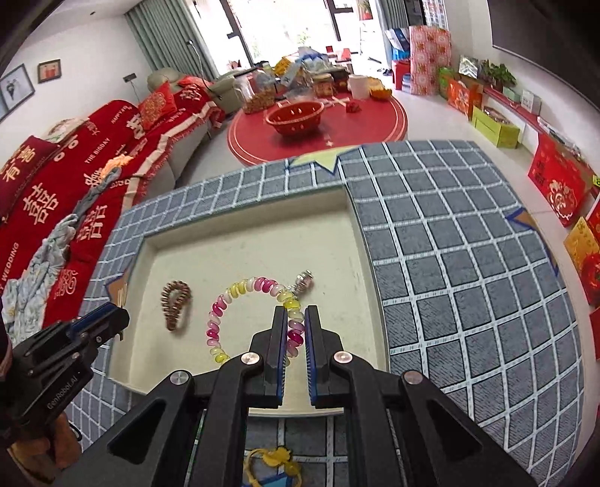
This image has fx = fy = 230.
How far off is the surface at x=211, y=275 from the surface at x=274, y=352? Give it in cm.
Approximately 19.3 centimetres.

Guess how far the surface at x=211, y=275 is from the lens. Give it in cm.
Approximately 25.1 centimetres.

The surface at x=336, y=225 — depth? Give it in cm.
Approximately 24.5 centimetres.

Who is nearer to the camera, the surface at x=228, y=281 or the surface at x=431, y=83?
The surface at x=228, y=281.

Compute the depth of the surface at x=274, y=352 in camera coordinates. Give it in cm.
Approximately 7.9 centimetres.

